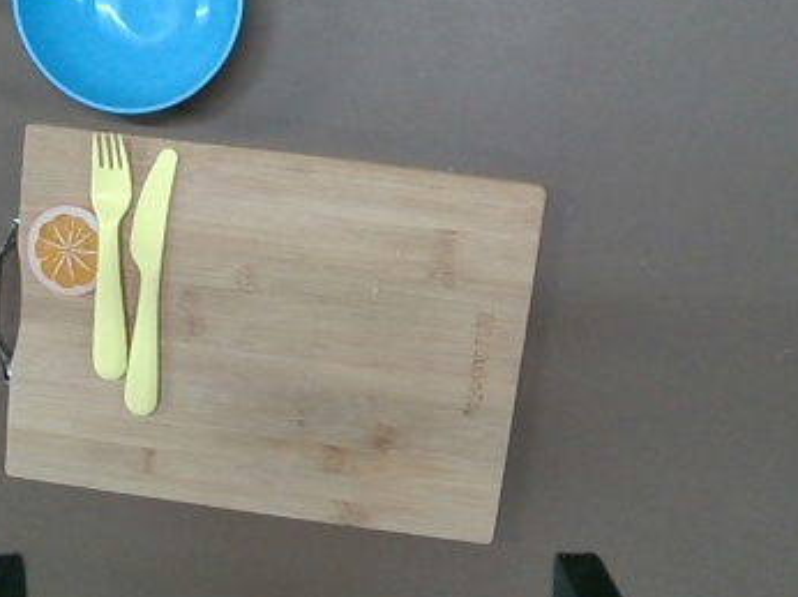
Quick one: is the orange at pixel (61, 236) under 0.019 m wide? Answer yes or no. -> No.
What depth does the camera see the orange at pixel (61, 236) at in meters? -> 0.572 m.
